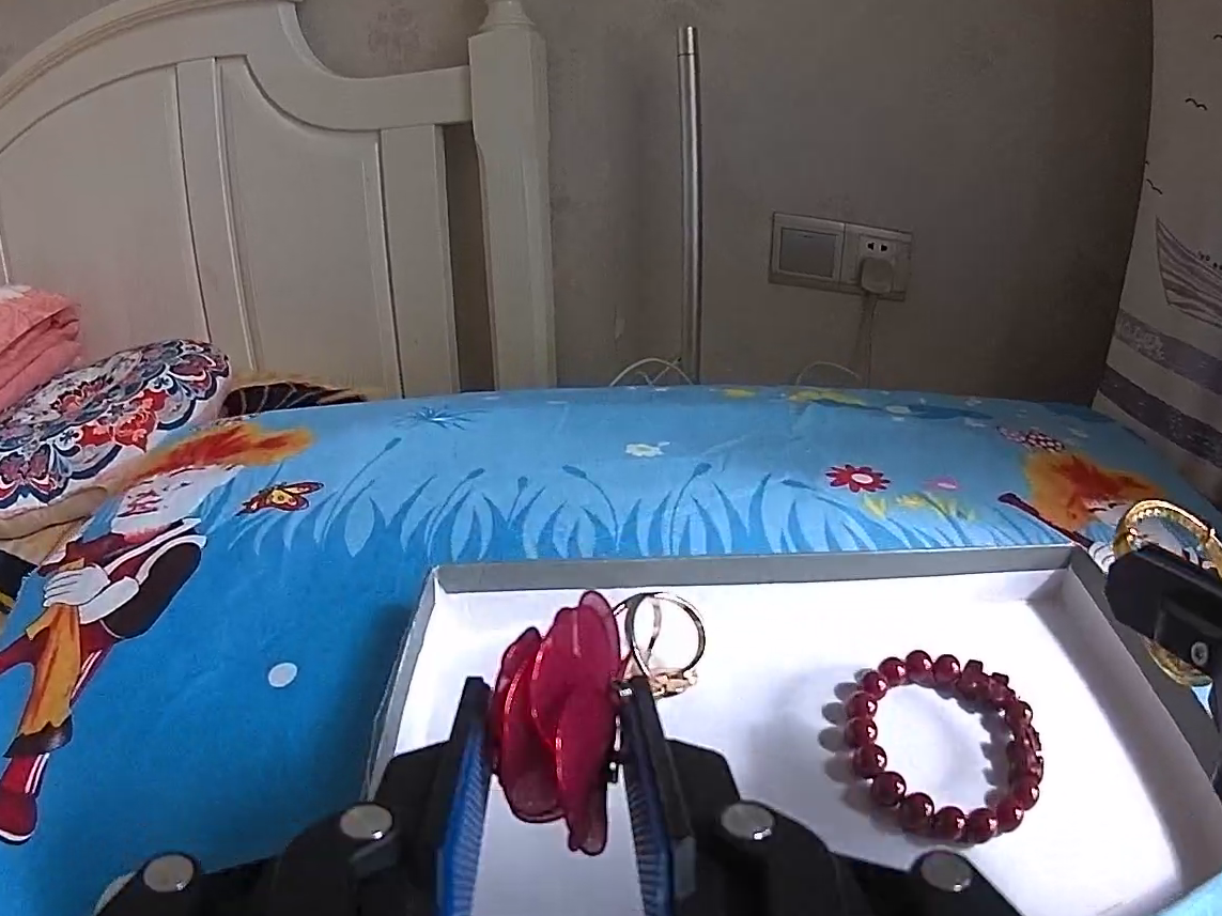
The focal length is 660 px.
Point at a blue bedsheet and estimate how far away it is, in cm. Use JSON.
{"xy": [195, 699], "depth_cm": 23.1}
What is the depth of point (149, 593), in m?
0.284
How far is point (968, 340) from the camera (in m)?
0.700
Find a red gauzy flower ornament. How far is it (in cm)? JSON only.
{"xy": [551, 718], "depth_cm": 10.0}
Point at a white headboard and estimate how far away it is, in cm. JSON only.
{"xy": [171, 164], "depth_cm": 71.9}
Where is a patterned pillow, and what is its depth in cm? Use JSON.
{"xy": [40, 463], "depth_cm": 49.6}
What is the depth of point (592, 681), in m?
0.106
